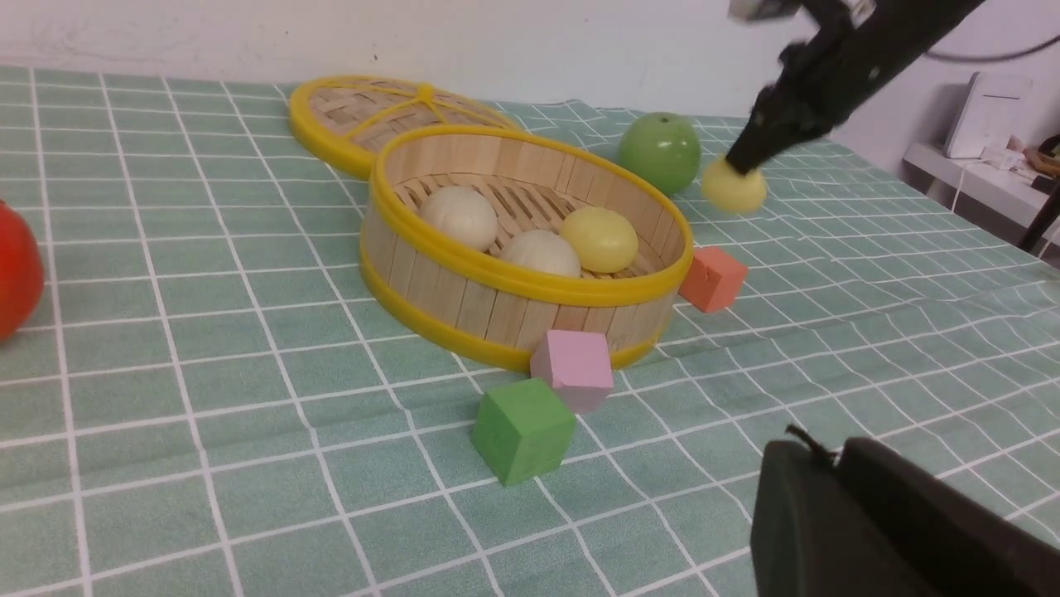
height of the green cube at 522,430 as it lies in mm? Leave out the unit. 33
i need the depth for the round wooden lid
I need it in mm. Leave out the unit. 627
